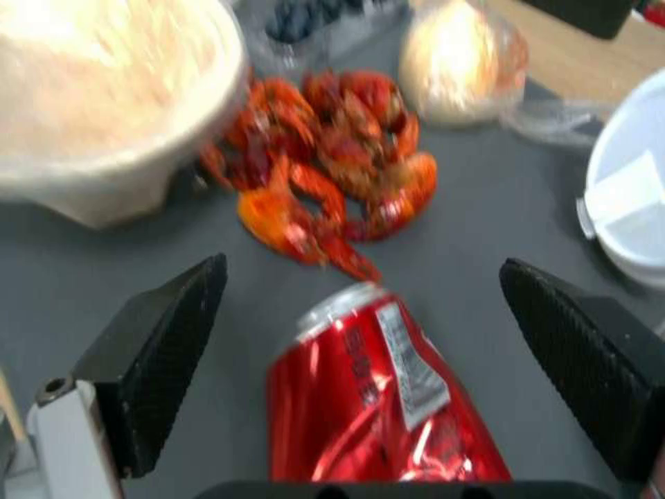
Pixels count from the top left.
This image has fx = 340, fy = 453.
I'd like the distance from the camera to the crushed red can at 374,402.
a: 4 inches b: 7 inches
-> a: 4 inches
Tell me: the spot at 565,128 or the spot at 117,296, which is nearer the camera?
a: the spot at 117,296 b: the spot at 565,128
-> a: the spot at 117,296
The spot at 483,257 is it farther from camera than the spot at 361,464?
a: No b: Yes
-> b: Yes
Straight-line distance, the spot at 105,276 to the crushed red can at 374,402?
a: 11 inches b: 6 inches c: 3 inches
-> b: 6 inches
